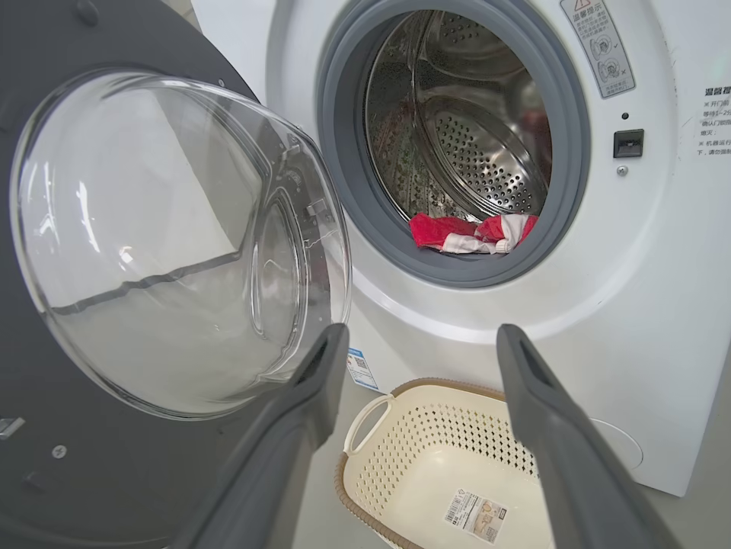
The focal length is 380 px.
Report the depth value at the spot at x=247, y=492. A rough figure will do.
6 cm.
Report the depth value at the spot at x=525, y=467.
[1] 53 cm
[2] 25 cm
1
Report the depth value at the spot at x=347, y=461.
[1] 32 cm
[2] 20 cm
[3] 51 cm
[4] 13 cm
3
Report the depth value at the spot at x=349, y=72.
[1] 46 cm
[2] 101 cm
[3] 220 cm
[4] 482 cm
1
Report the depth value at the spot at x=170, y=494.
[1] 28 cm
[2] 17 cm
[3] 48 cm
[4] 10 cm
1
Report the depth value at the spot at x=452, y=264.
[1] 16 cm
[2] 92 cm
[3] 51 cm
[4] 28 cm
3
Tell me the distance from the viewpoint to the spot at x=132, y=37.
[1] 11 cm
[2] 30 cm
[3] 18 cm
2
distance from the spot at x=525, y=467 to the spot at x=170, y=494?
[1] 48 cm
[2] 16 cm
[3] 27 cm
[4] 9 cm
1
